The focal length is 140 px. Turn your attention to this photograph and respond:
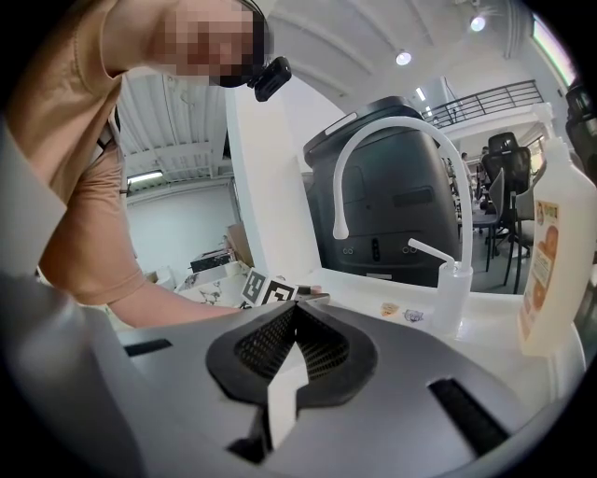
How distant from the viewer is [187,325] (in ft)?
0.192

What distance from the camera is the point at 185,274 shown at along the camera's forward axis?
2995mm

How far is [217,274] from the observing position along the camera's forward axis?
950 millimetres

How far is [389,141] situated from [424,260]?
0.401 meters

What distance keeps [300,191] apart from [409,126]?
461mm

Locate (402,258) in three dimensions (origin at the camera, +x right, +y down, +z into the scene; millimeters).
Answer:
(349, 78, 408)

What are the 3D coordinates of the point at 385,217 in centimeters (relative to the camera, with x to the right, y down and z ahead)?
(29.1, -5.6, 42.6)

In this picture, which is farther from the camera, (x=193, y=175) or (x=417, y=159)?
(x=193, y=175)

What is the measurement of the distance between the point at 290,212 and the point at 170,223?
404.8cm

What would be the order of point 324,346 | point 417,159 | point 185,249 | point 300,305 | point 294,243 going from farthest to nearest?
1. point 185,249
2. point 294,243
3. point 417,159
4. point 300,305
5. point 324,346

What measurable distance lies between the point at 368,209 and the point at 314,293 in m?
0.339

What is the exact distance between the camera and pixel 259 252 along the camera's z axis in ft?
1.689

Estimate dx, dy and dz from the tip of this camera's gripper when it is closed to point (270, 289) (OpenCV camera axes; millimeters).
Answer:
(-41, 41, 123)

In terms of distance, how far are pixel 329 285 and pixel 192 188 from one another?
4.175m

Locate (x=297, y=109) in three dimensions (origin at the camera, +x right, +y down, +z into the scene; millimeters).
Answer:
(-20, -1875, 1709)

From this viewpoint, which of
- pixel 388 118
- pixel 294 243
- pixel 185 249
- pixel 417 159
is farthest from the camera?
pixel 185 249

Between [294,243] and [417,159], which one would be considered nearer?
[417,159]

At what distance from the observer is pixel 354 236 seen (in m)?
0.525

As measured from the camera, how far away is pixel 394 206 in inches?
15.75

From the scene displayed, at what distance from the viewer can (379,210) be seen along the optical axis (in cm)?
43.6

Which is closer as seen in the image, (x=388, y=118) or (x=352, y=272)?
(x=388, y=118)

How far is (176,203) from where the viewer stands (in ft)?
9.852

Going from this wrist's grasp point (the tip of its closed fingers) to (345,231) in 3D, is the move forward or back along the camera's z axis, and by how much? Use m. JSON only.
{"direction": "forward", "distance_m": 0.144}

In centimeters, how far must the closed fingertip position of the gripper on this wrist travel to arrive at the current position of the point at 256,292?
14.6

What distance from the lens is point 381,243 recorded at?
0.452m

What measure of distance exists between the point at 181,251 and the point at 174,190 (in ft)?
5.191

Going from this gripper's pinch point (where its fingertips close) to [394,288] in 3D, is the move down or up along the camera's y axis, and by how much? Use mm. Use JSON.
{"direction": "down", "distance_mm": 80}
